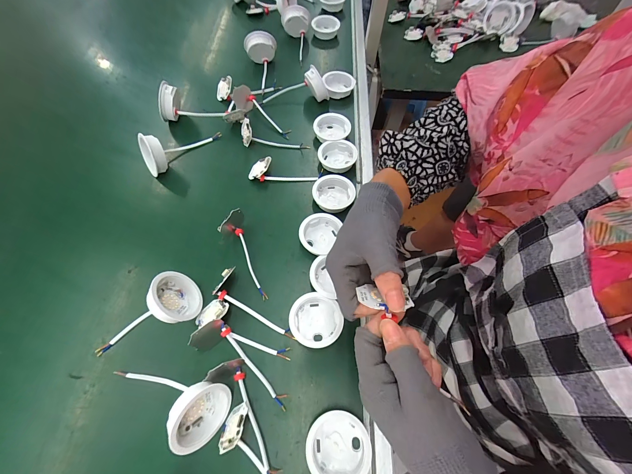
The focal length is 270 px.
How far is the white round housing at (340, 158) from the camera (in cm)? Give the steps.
Edges: (317, 156), (357, 156)
Physical span ~ 7.5 cm
Span in the image = 357 - 317 = 40 px
Distance from the camera = focal length * physical span / span in the image = 270 * 7.5 / 40 = 50.6 cm
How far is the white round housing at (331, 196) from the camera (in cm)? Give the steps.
Edges: (311, 193), (356, 193)
Physical span ~ 7.7 cm
Span in the image = 356 - 311 = 45 px
Distance from the camera = focal length * physical span / span in the image = 270 * 7.7 / 45 = 46.2 cm
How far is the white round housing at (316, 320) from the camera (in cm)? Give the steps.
Edges: (315, 292), (315, 348)
Physical span ~ 7.9 cm
Span in the image = 348 - 292 = 56 px
Distance from the camera = focal length * physical span / span in the image = 270 * 7.9 / 56 = 38.1 cm
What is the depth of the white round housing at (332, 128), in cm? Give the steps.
Edges: (312, 127), (351, 127)
Physical span ~ 7.8 cm
Span in the image = 351 - 312 = 39 px
Distance from the camera = focal length * physical span / span in the image = 270 * 7.8 / 39 = 54.0 cm
